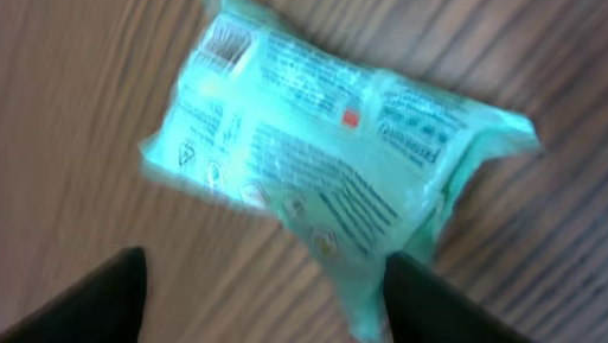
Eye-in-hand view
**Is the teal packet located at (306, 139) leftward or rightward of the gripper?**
Right

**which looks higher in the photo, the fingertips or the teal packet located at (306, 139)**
The teal packet located at (306, 139)

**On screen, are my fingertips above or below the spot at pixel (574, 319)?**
Above

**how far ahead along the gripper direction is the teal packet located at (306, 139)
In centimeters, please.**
Approximately 4.8 cm

